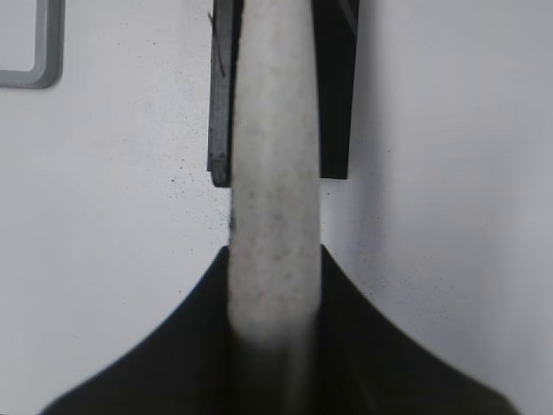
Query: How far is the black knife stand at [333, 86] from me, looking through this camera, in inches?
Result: The depth is 9.0 inches.
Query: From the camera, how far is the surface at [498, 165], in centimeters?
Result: Close to 23.1 centimeters.
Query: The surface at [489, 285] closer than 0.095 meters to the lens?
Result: nope
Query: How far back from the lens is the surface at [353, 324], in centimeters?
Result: Roughly 7.9 centimeters.
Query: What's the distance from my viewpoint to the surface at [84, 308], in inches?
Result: Roughly 10.0 inches from the viewpoint.
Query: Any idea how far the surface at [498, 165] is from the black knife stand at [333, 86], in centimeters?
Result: Somewhere around 9.9 centimeters.
